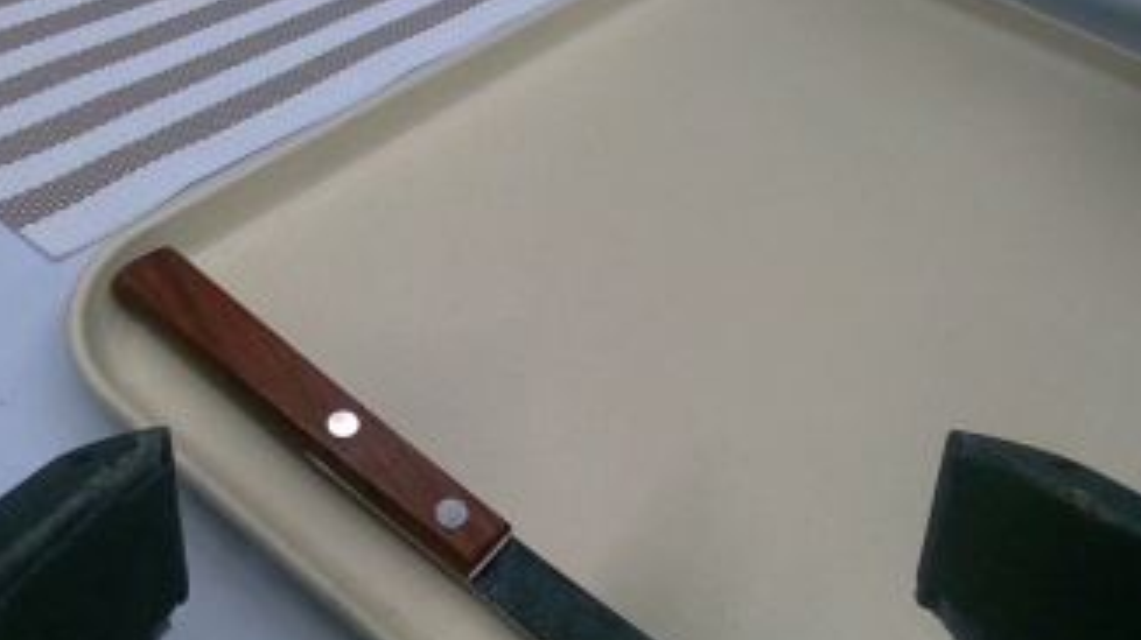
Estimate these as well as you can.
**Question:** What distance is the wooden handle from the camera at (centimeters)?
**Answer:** 14.4 cm

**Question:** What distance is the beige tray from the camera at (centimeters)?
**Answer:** 21.9 cm

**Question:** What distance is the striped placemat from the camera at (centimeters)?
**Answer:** 21.3 cm

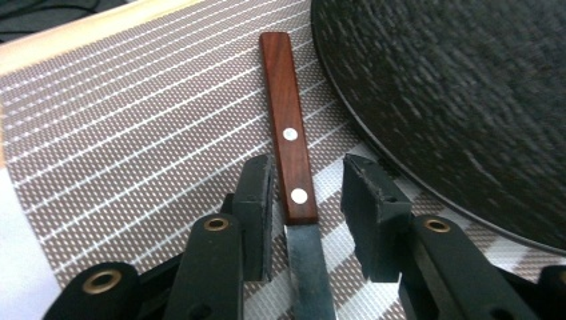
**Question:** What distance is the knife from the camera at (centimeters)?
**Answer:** 10.1 cm

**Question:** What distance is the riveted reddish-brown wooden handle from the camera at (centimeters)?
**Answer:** 12.9 cm

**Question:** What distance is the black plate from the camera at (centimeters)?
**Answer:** 14.9 cm

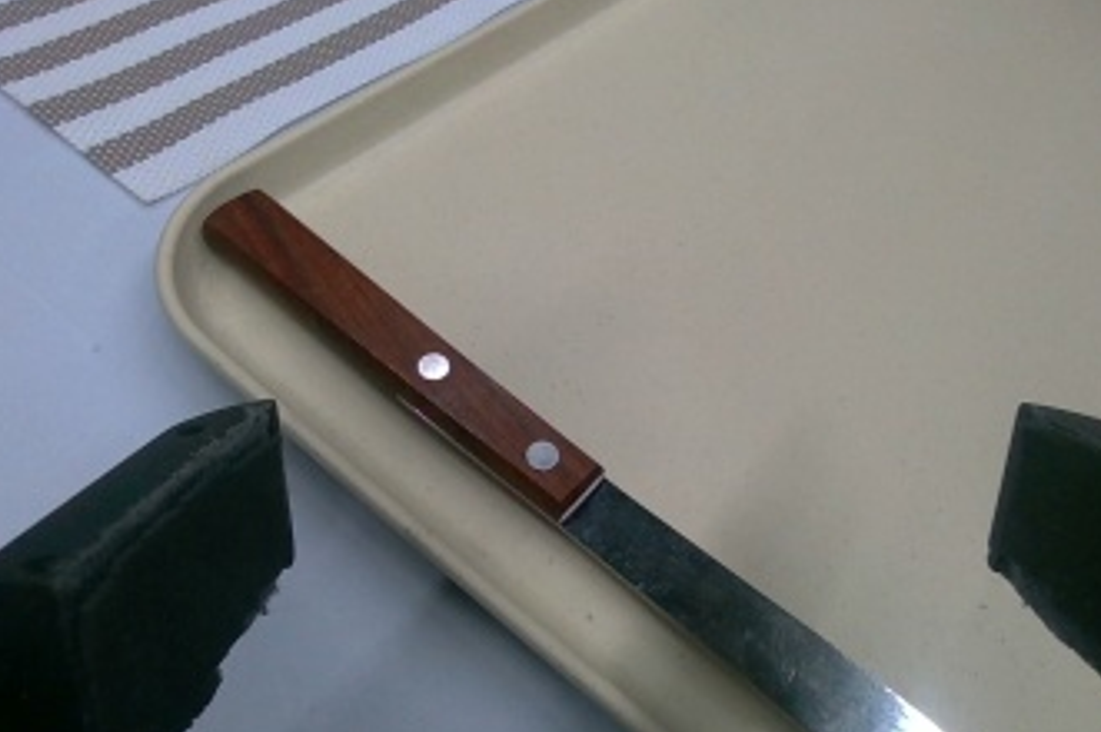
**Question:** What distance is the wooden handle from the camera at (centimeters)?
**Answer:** 13.7 cm

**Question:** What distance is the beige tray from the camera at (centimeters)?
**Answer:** 19.2 cm

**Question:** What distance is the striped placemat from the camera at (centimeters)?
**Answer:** 19.4 cm

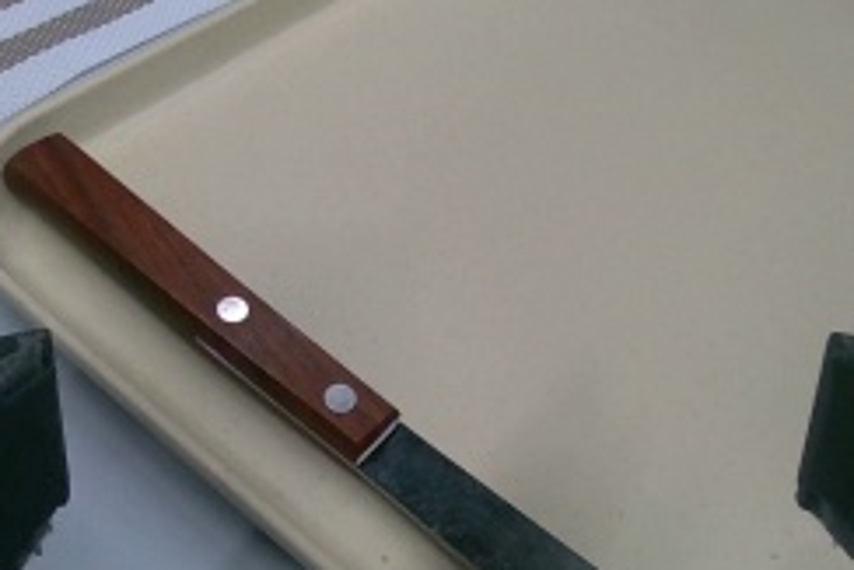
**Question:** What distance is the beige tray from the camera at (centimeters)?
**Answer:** 21.2 cm

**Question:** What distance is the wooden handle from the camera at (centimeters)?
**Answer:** 14.6 cm

